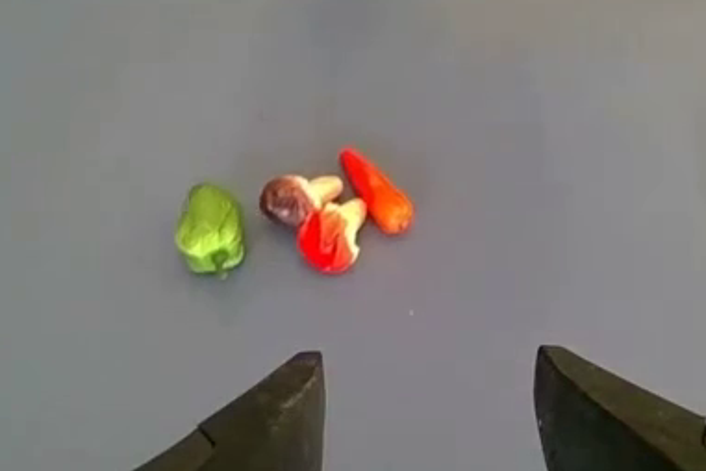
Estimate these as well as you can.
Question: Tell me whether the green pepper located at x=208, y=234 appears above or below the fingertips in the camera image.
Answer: The green pepper located at x=208, y=234 appears above the fingertips in the camera image.

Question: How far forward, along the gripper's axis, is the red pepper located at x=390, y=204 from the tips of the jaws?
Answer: The red pepper located at x=390, y=204 is 15.1 centimetres ahead.

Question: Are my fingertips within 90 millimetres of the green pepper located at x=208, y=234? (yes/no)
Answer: No

